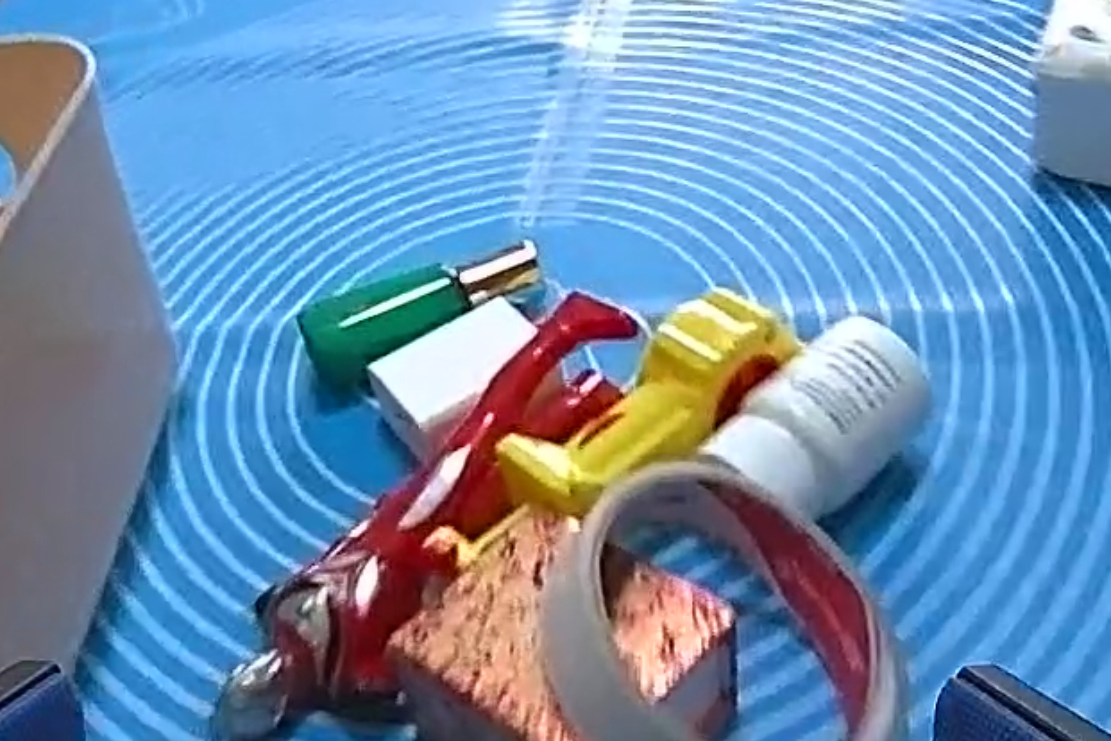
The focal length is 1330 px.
**A curtain drawn sideways across the camera's view hides the green bottle seen at (x=349, y=328) sooner than the white bottle seen at (x=825, y=425). Was it drawn from the left or right?**
Left

**In an unmirrored copy of the camera image, which side of the green bottle seen at (x=349, y=328) would the white bottle seen at (x=825, y=425) appear on: right or left?**
Right

